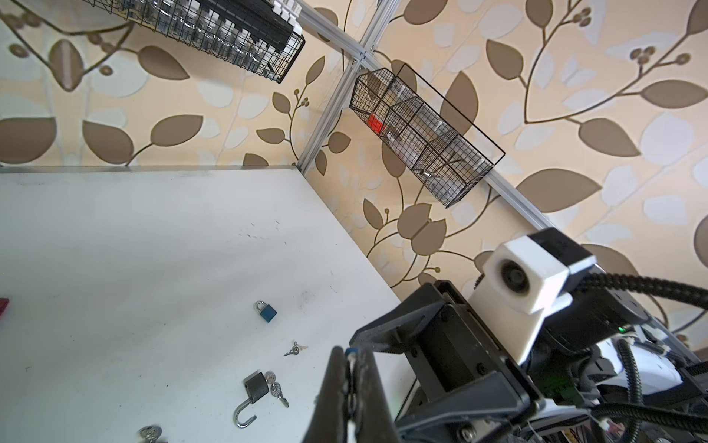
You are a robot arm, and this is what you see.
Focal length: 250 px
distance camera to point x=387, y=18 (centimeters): 71
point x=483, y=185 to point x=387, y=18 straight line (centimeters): 52
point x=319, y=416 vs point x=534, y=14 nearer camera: point x=319, y=416
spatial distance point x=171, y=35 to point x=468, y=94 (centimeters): 62
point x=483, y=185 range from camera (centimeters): 64
